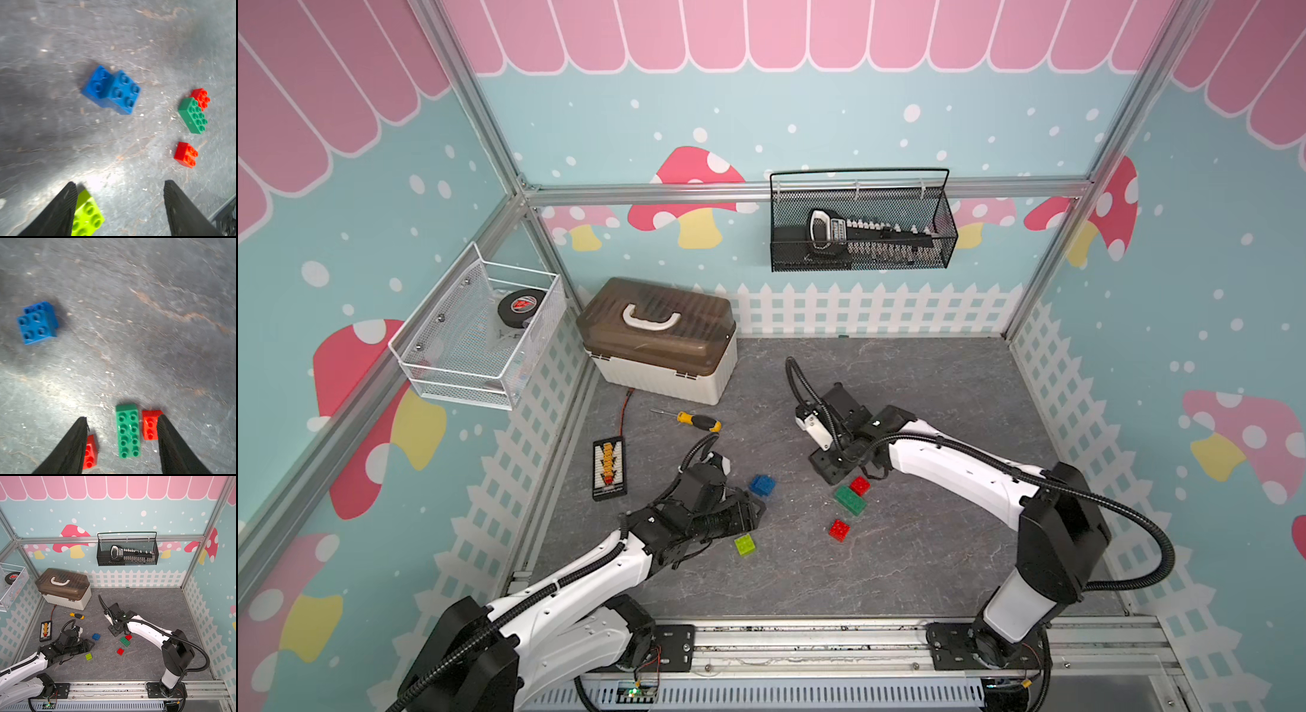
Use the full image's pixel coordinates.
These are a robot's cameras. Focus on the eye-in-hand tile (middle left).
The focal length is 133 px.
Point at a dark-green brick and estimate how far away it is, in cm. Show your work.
Pixel: (127, 431)
Edge pixels: (117, 431), (139, 430)
Apparent span = sqrt((139 - 117)^2 + (431 - 430)^2) = 22 px
True span ≈ 3.1 cm
Depth = focal length * true span / apparent span = 133 * 3.1 / 22 = 18.7 cm
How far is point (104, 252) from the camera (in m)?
0.194
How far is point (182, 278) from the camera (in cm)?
20.2
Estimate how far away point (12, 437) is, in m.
0.197
